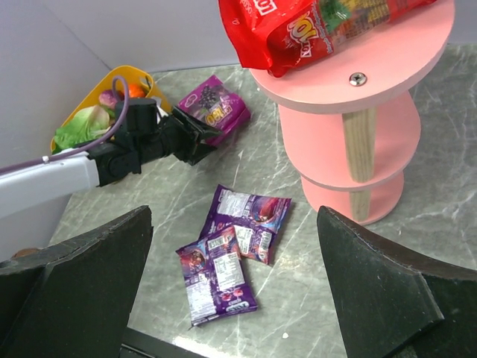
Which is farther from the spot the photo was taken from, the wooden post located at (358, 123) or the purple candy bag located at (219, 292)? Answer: purple candy bag
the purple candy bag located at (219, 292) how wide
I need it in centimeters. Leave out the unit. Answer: 11.7
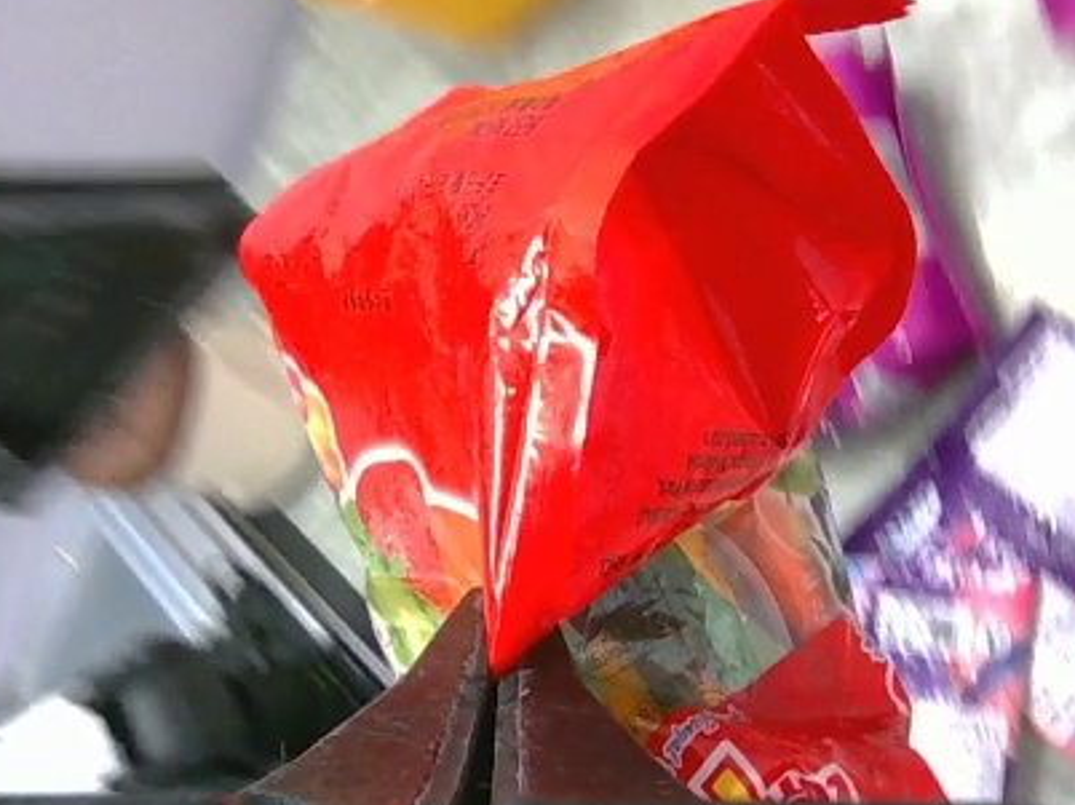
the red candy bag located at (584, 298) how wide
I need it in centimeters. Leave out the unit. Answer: 5.7
